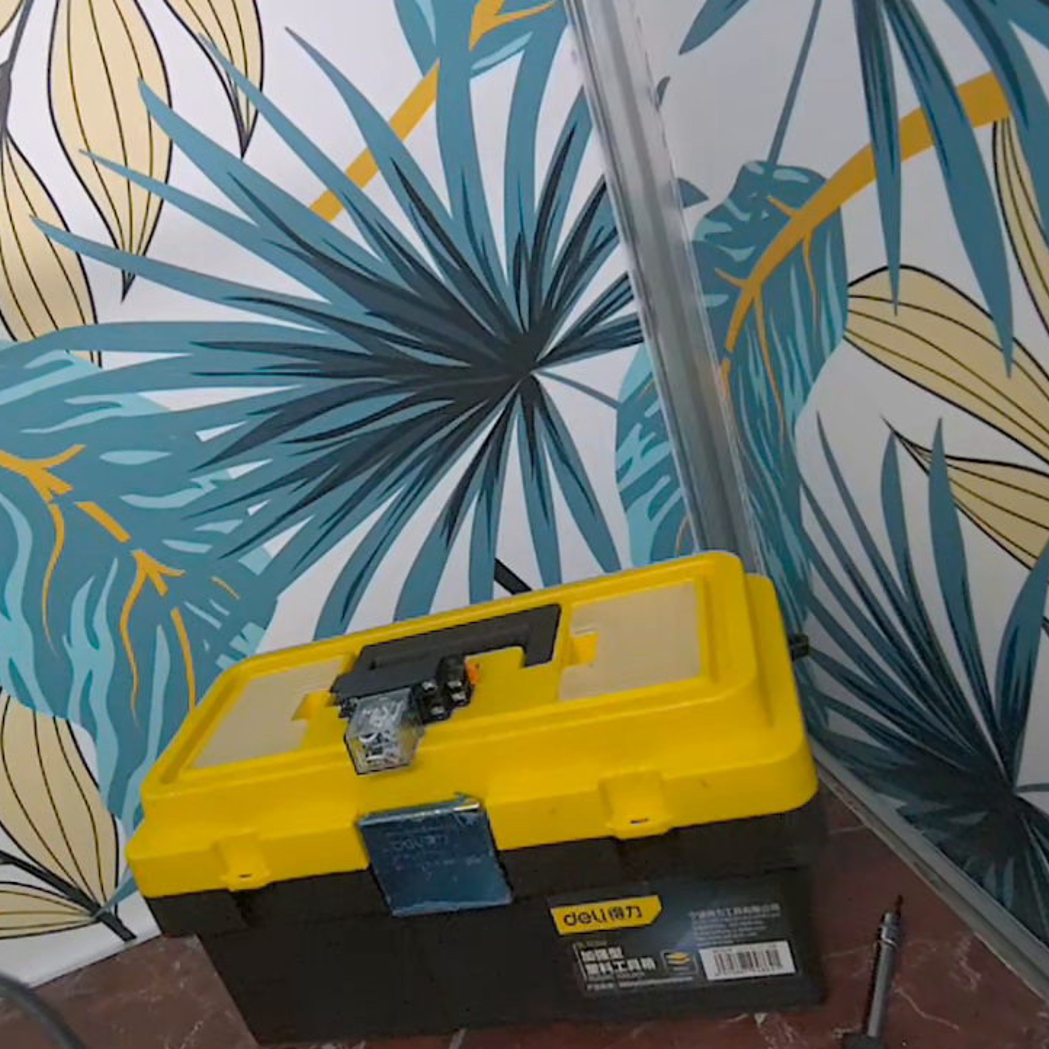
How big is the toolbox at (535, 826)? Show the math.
Real span ≈ 34.9 cm
Endpoints: (153, 911), (812, 766)
Span in pixels = √((812 - 153)² + (911 - 766)²) = 675 px
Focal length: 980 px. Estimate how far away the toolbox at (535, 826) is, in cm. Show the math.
Depth = focal length × real span / span in pixels = 980 × 34.9 / 675 = 50.7 cm
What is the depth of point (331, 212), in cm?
65.5
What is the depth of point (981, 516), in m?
0.445
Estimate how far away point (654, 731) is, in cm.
43.8
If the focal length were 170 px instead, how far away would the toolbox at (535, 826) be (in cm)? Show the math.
Depth = focal length × real span / span in pixels = 170 × 34.9 / 675 = 8.8 cm
